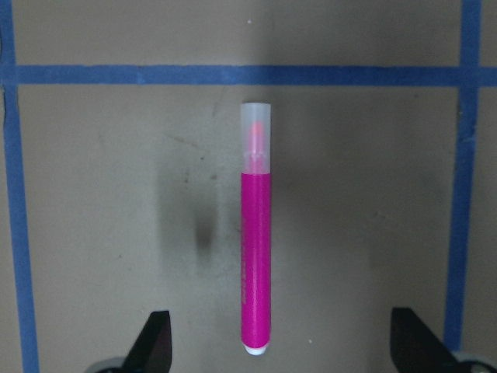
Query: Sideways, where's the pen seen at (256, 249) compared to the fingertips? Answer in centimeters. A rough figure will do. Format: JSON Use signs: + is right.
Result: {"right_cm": -1}
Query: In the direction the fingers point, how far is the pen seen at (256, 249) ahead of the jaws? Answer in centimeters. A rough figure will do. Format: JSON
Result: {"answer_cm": 2}
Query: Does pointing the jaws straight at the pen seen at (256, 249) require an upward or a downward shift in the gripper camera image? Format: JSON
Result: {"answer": "up"}
